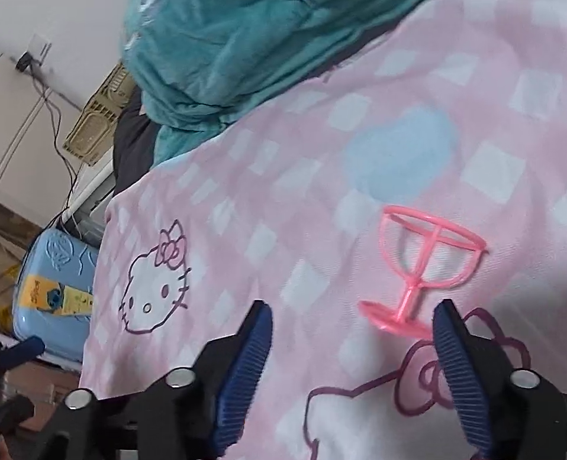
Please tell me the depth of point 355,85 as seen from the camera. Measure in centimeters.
From the viewpoint of this photo, point 355,85 is 31.0 cm away.

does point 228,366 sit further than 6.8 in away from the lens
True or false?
false

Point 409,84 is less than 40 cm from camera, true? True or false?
true

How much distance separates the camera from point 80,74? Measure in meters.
Point 80,74 is at a depth of 1.099 m.

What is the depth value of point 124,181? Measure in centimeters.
The range from the camera to point 124,181 is 63.9 cm.

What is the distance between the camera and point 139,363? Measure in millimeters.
Point 139,363 appears at a camera distance of 373 mm.

